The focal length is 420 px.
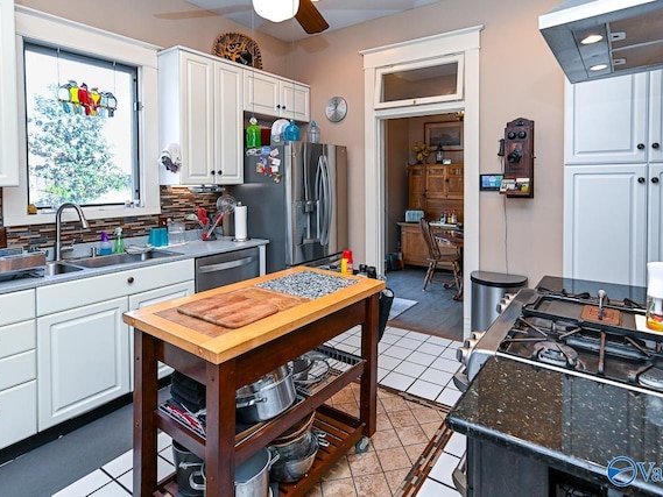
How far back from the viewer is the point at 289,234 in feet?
11.8

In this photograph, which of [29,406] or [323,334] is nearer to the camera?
[323,334]

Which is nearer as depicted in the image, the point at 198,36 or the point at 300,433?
the point at 300,433

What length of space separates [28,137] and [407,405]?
2.93 m

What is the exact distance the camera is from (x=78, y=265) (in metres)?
2.70

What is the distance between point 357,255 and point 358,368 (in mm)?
2311

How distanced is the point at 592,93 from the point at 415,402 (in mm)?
2237

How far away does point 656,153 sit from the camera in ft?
7.89

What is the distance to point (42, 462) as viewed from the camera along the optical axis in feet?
6.94

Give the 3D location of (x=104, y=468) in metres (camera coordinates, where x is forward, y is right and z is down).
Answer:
(2.05, -1.08, 1.05)

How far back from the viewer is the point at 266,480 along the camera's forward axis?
62.4 inches

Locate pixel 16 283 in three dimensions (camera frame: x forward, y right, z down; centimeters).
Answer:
(217, -158, 18)

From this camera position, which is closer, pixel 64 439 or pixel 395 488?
pixel 395 488

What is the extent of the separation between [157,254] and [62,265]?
63cm

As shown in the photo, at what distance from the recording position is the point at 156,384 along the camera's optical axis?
1647mm

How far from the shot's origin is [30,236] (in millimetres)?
2758

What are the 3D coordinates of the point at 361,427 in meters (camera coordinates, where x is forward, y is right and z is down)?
(2.12, 0.16, 0.91)

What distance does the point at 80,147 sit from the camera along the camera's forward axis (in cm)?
303

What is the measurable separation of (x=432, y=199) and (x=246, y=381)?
19.5 feet

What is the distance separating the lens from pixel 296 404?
1.71 metres

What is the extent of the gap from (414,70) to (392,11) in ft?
1.87

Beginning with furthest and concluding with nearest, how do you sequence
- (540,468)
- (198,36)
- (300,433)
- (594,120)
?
(198,36)
(594,120)
(300,433)
(540,468)

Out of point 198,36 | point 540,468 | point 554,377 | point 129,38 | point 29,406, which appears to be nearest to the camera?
point 540,468
